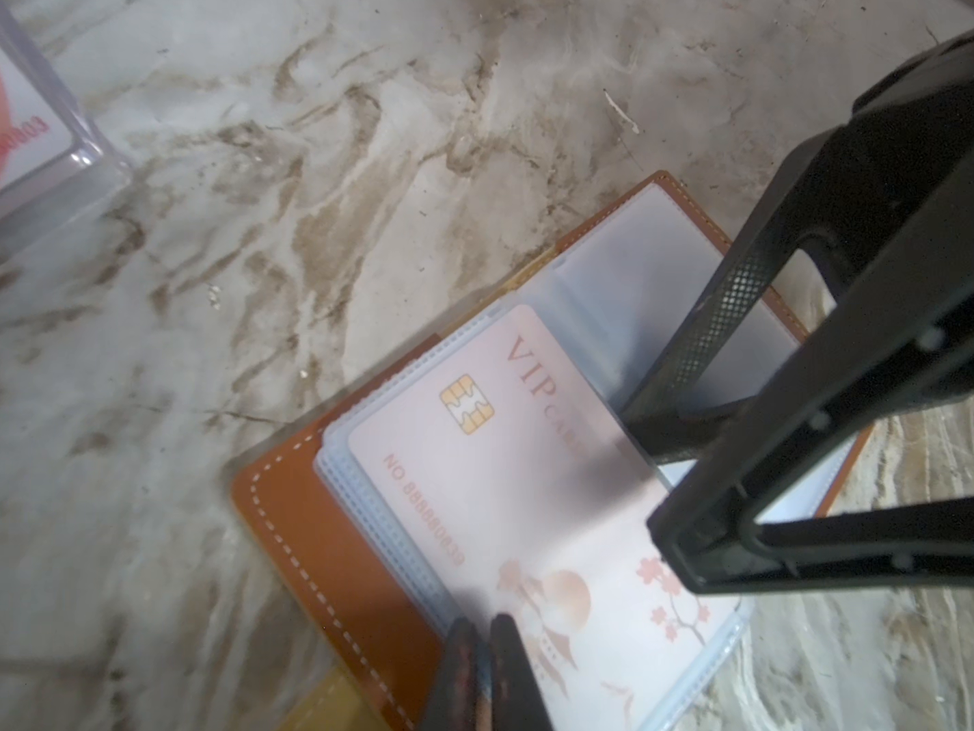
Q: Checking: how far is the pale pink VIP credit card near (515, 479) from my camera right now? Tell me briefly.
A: About 10.7 centimeters from the camera.
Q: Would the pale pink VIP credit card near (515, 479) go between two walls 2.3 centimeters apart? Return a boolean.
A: False
